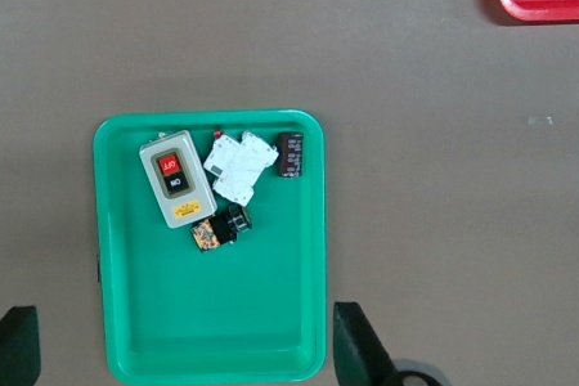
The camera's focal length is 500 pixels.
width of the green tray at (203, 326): 26.8 cm
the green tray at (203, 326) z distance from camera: 62.3 cm
